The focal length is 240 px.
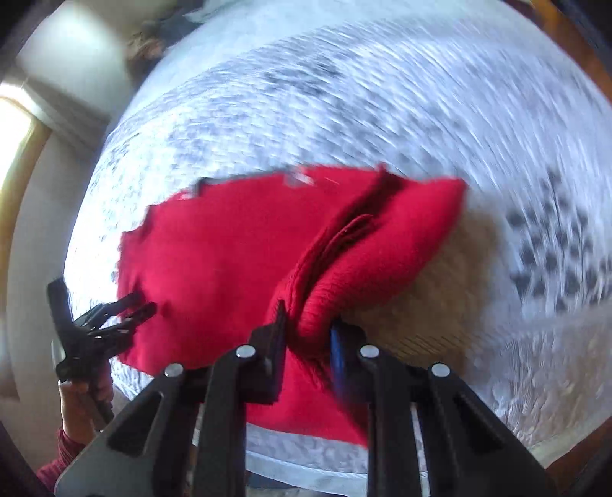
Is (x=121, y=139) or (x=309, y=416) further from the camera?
(x=121, y=139)

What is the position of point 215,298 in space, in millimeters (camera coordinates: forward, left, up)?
(235, 97, -50)

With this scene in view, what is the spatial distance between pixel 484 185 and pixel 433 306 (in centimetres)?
13.1

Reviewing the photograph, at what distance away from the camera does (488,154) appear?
18.1 cm

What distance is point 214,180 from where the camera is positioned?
1.039 feet

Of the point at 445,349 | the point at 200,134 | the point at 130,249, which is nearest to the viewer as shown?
the point at 445,349

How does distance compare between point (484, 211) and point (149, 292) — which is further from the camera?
point (149, 292)

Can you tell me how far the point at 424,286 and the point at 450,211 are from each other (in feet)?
0.235

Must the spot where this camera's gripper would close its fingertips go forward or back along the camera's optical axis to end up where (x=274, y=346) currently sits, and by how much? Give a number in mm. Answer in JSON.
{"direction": "back", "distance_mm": 45}

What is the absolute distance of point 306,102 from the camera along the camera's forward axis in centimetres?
31.2

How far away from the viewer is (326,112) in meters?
0.291

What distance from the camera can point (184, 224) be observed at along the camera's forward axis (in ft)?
0.971

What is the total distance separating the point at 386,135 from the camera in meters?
0.242

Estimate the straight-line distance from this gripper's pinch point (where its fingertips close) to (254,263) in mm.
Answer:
121

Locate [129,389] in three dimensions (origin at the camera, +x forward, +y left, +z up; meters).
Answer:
(0.278, 0.322, -0.251)

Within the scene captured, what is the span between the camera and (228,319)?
0.224 meters

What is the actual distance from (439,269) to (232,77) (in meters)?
0.566

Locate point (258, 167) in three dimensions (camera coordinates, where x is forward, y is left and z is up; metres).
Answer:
(0.301, 0.065, 0.114)

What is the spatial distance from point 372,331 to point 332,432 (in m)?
0.102

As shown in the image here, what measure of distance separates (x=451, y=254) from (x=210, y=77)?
0.660 metres

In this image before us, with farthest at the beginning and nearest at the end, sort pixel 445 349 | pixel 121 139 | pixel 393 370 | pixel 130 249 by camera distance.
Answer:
pixel 121 139, pixel 130 249, pixel 445 349, pixel 393 370

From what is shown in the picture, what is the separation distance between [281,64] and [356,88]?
8.39 inches

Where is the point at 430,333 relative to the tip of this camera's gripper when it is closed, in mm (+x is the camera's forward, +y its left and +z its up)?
(39, -103, -33)

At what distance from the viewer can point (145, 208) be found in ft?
1.223

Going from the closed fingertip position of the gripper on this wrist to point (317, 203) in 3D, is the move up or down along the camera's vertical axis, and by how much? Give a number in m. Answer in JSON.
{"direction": "up", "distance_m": 0.086}

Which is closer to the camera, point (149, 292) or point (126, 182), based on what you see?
point (149, 292)

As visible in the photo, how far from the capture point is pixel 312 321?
106 mm
